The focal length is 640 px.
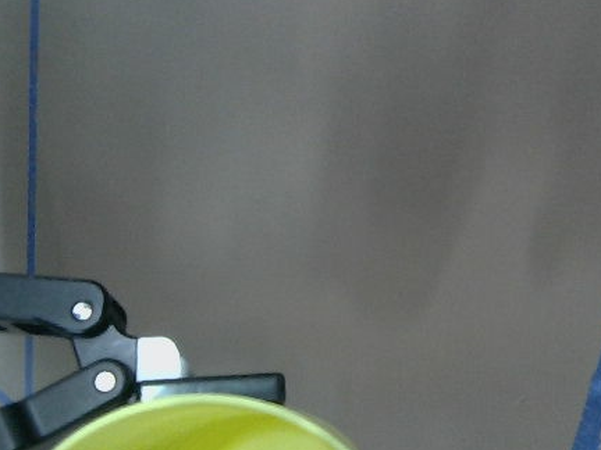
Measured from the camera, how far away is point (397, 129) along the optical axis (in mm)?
275

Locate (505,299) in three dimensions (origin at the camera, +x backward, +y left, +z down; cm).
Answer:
(-25.4, -8.3, 3.0)

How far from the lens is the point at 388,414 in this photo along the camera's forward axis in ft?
0.981

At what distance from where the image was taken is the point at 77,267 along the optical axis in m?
0.448

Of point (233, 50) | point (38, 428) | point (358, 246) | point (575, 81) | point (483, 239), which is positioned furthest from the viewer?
point (233, 50)

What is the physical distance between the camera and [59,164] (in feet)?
1.457

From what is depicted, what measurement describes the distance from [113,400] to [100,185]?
26.9 cm

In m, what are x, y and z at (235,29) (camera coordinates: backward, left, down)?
(-0.327, 0.032, -0.098)

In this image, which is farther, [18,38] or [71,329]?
[18,38]

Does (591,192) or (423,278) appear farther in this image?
(423,278)

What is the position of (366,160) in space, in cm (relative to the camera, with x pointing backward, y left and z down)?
(-28.8, -3.0, -2.9)

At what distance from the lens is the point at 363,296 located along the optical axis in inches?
11.76

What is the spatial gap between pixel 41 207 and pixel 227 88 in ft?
0.665

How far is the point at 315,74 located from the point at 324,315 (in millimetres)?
116

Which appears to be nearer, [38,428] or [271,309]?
[38,428]

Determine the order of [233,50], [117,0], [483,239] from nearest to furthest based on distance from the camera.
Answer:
1. [483,239]
2. [233,50]
3. [117,0]

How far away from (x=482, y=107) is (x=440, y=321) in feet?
0.304

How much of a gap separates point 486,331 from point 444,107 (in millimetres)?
94

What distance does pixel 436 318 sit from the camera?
27.6 centimetres

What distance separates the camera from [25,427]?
6.56 inches

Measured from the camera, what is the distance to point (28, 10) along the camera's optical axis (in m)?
0.441

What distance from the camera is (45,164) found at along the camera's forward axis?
1.493ft

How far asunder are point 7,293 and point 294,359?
0.177 m
